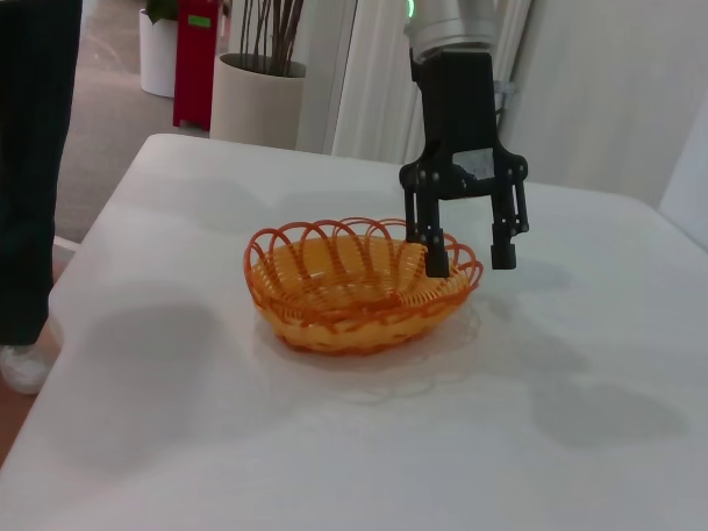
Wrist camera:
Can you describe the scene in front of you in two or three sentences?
An empty orange woven basket sits on a white table, with a black two-fingered robot gripper hanging over its right side. Part of a person in dark clothing and a white shoe is visible at the left edge. Behind the table are pale plant pots, a red object and white walls or panels.
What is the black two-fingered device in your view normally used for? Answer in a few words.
Gripping and picking up objects.
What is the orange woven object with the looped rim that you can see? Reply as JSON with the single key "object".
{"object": "basket"}
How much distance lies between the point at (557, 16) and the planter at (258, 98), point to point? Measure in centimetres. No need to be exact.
97 centimetres
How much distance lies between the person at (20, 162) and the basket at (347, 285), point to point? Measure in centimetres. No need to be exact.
103 centimetres
